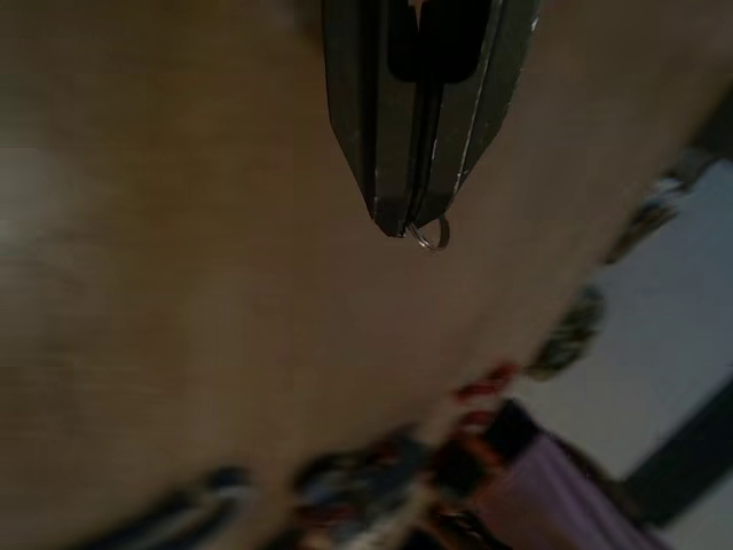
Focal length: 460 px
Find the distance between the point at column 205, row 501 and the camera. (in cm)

22.6 cm.

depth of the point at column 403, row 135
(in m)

0.075 m.

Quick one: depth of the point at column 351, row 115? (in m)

0.074 m.

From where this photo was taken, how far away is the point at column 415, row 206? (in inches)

3.6 in.

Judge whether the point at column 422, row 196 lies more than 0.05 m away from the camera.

Yep.

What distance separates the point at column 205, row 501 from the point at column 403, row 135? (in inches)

8.7 in.

